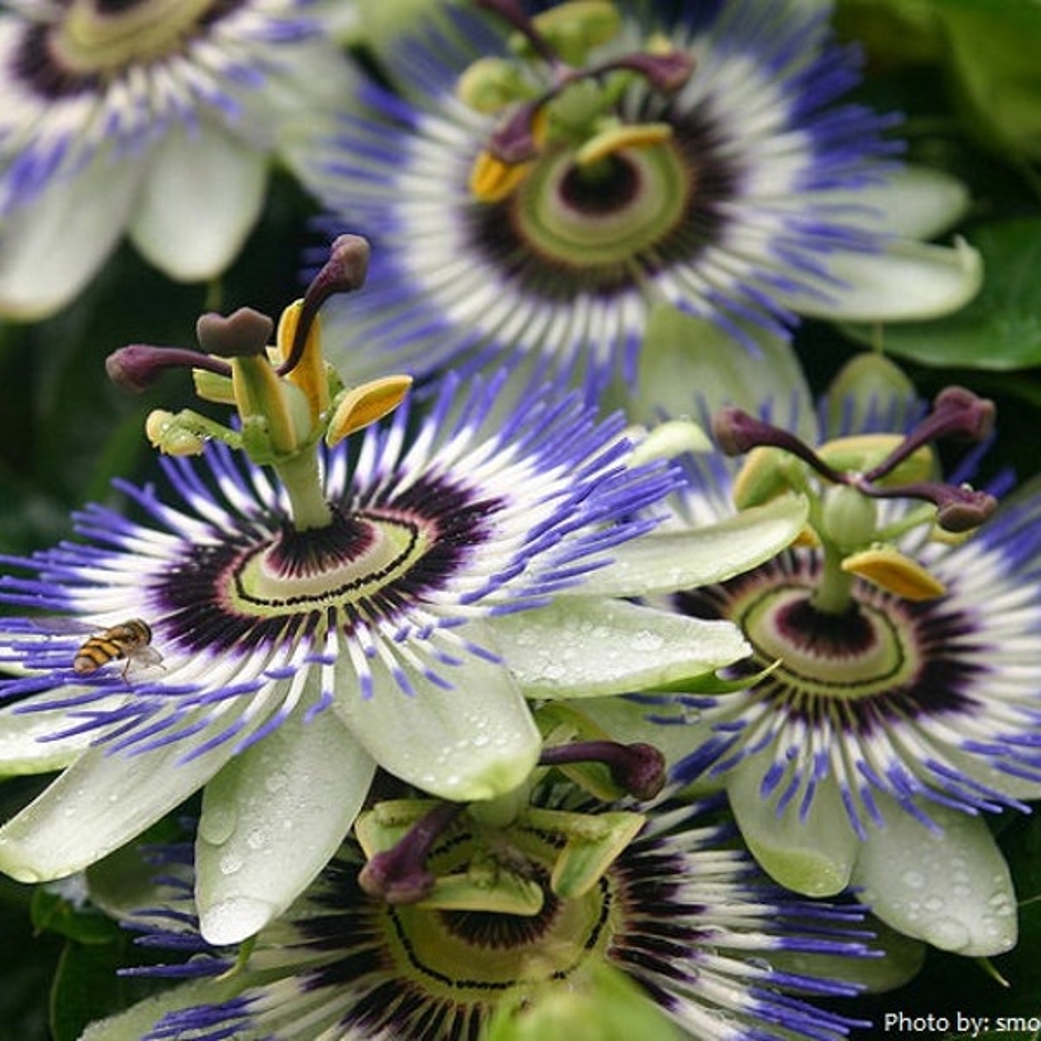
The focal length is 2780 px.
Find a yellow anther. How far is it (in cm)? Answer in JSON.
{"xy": [307, 361], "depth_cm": 28.8}
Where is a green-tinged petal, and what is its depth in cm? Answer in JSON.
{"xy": [611, 646], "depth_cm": 26.8}
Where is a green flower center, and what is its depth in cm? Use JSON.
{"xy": [500, 936], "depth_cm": 27.4}
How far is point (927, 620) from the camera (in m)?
0.317
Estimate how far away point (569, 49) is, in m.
0.372
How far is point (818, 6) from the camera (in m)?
0.380
